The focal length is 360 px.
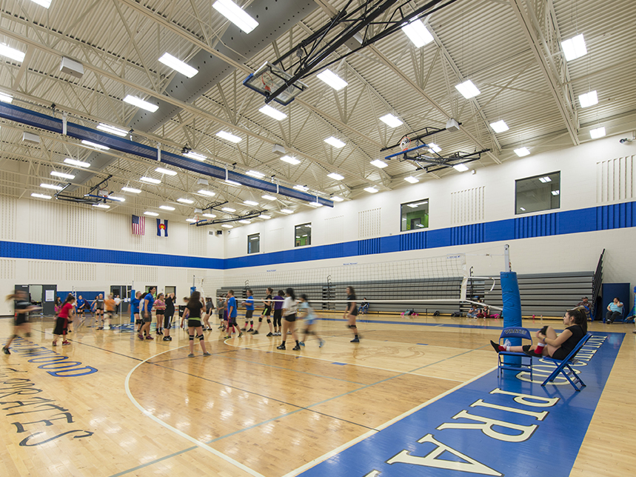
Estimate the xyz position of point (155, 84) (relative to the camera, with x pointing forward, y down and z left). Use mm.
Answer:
(10193, -4525, 4817)

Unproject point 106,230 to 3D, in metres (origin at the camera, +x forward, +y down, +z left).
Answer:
(25.80, -0.60, 16.14)

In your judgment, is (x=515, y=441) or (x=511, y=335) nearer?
(x=515, y=441)

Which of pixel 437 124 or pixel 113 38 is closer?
pixel 113 38

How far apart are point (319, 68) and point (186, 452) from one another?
8745 mm

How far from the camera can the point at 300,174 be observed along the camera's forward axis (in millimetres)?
20809

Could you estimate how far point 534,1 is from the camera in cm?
1019

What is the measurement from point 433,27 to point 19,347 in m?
14.9

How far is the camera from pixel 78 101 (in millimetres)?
12691

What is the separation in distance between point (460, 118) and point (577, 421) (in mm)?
13947

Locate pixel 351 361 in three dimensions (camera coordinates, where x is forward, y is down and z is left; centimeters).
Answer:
(799, 266, -67)

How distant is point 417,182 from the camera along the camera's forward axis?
22254 millimetres

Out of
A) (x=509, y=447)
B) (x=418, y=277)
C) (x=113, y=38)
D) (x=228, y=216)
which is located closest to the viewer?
(x=509, y=447)

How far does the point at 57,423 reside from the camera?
3.91 metres

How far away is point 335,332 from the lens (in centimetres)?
1376

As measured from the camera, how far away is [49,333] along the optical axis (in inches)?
493

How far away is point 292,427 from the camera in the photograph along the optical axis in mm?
4114

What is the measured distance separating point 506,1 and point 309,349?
33.0ft

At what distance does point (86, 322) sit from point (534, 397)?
19.7m

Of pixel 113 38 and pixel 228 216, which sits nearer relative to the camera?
pixel 113 38

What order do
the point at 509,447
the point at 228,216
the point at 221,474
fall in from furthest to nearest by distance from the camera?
1. the point at 228,216
2. the point at 509,447
3. the point at 221,474

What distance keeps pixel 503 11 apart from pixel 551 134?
9184 mm

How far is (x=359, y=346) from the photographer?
10.2 m
